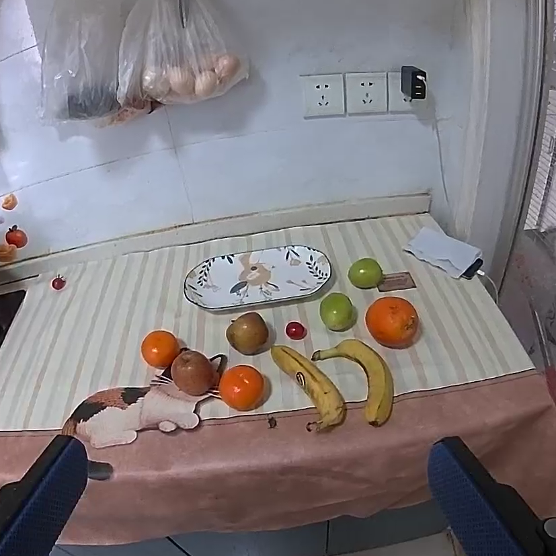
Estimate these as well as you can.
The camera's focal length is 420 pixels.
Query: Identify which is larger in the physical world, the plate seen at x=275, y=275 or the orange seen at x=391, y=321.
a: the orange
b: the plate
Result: b
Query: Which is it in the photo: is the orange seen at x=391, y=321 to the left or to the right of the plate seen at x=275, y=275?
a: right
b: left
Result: a
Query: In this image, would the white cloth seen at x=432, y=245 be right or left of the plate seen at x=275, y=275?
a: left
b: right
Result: b
